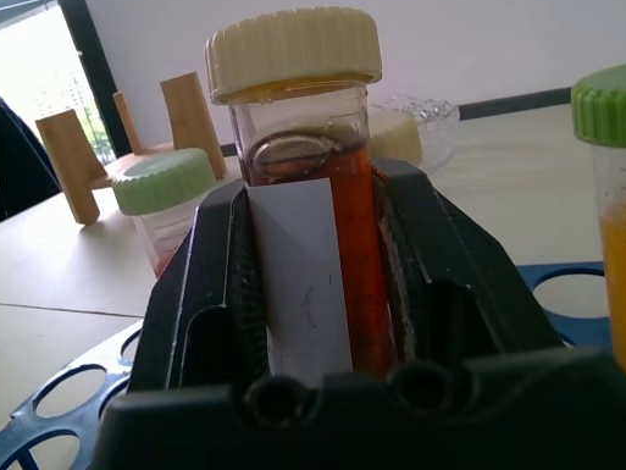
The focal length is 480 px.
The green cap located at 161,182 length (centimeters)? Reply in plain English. I'd guess 3.3 cm.
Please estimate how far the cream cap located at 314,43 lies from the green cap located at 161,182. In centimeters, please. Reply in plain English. Approximately 8.7 cm.
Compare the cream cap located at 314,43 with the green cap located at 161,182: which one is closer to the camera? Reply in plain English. Closer: the cream cap
